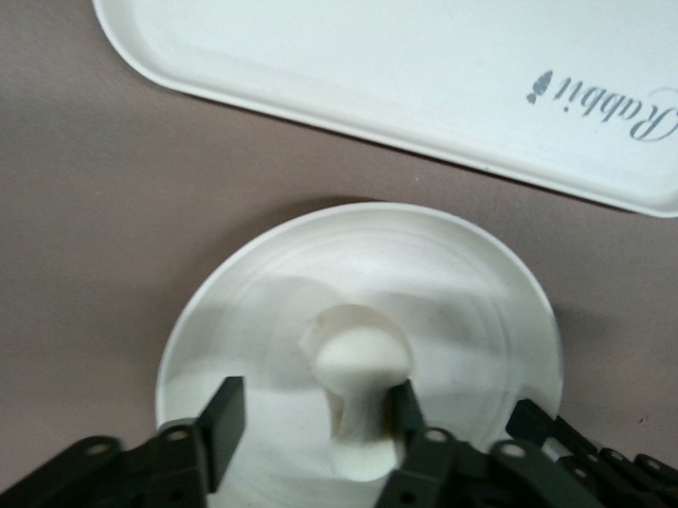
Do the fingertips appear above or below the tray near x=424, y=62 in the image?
Below.
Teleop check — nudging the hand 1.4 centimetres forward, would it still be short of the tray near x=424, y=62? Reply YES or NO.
YES.
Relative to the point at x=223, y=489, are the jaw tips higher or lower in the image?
Higher.
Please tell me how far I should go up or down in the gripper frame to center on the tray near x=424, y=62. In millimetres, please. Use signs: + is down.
-148
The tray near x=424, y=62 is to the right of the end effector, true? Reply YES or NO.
YES.
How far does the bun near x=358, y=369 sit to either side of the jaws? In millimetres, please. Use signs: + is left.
-16
